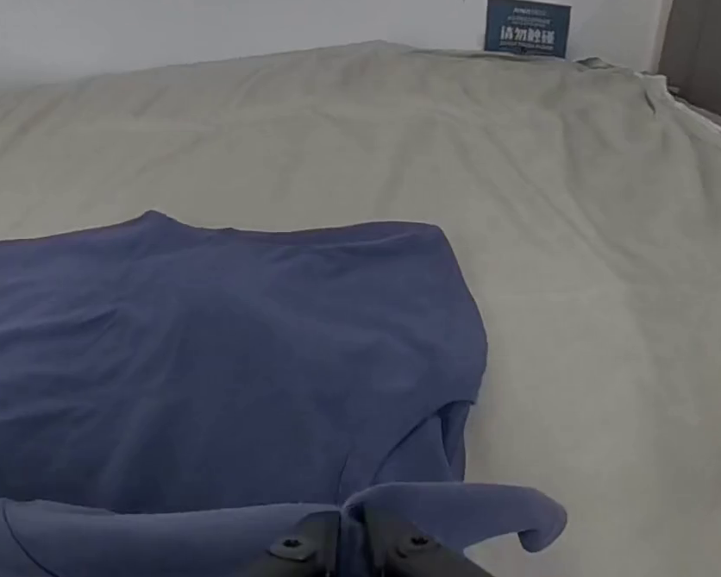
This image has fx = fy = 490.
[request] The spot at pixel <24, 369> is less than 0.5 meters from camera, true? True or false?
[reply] true
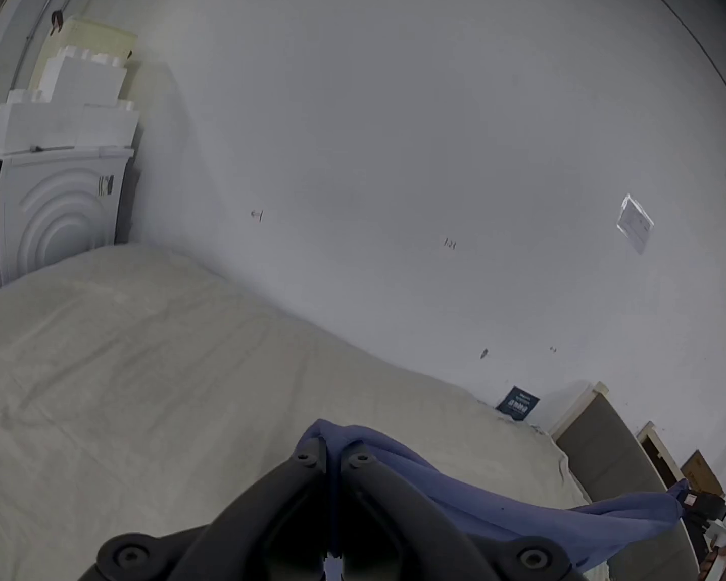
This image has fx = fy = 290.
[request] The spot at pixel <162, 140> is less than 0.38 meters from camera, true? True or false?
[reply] false
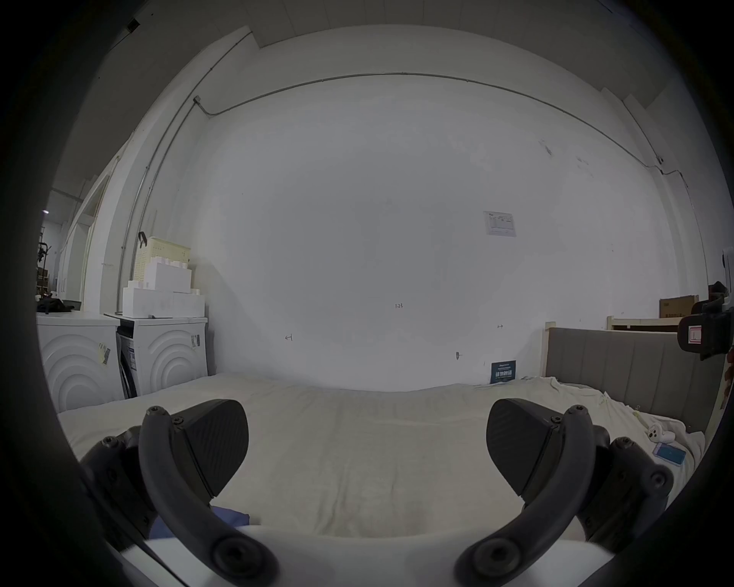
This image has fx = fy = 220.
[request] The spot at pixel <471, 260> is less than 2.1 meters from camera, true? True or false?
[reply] true
